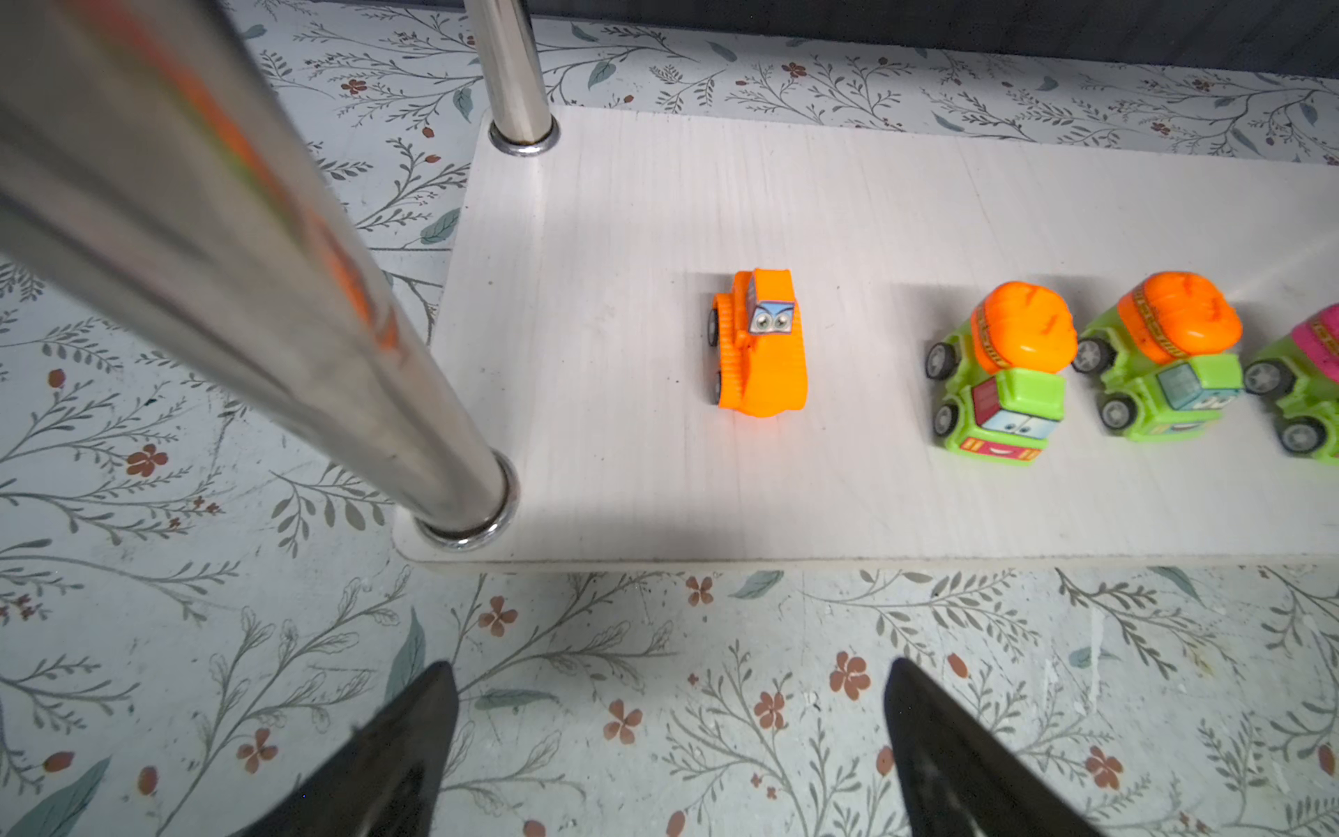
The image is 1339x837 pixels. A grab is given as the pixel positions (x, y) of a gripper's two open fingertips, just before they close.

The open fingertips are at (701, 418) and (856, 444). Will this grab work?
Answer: No

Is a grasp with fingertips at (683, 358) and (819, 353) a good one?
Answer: Yes

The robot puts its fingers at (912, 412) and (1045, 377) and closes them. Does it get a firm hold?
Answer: Yes

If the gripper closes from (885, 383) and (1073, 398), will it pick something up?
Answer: Yes

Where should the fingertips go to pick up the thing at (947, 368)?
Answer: [[886, 386], [1068, 387]]

